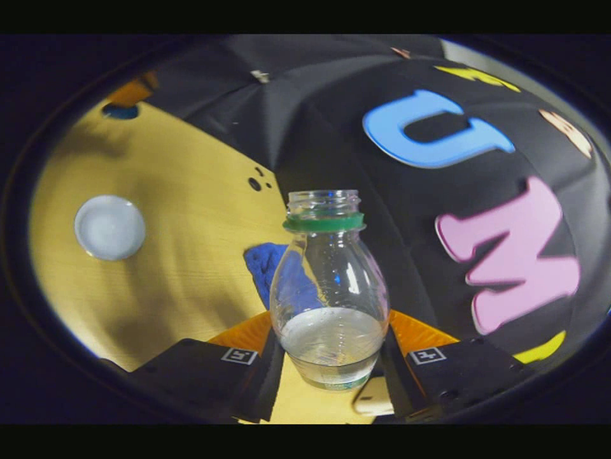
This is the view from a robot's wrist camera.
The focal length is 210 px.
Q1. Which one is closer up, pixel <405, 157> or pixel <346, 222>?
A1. Of pixel <405, 157> and pixel <346, 222>, the one in front from the camera's view is pixel <346, 222>.

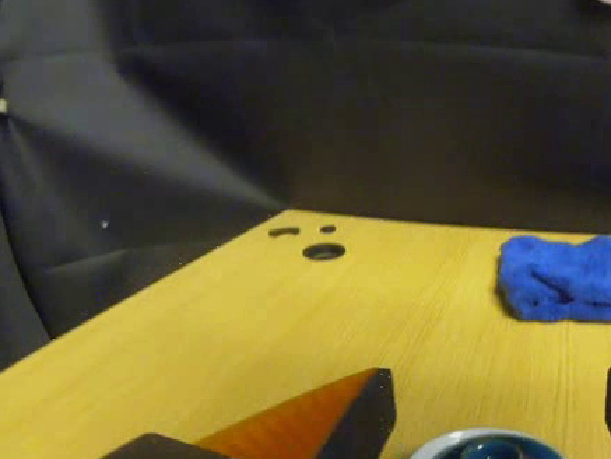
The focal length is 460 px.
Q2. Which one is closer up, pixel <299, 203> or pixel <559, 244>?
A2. Of pixel <299, 203> and pixel <559, 244>, the one in front from the camera's view is pixel <559, 244>.

